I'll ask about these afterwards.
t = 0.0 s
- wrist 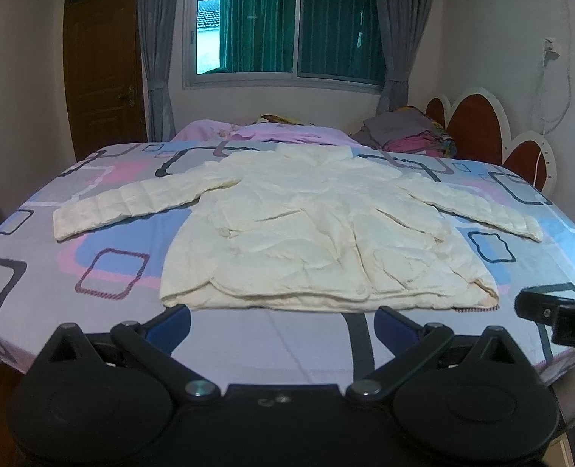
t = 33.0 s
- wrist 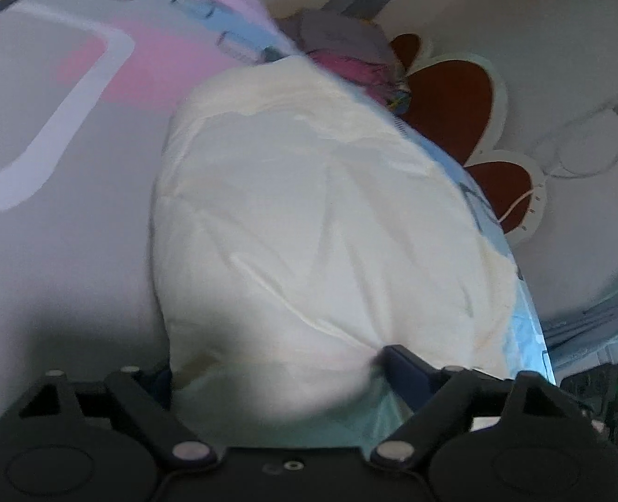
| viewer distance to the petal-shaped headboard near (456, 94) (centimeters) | 135.4 |
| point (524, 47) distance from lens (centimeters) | 118.8 |
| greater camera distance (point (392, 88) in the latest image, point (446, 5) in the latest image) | point (446, 5) in the latest image |
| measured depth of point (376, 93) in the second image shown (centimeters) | 134.1 |
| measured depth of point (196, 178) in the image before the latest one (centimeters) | 62.4 |
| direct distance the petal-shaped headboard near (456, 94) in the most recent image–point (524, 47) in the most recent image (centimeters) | 47.6 |
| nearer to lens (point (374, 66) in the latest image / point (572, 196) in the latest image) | point (572, 196) in the latest image |
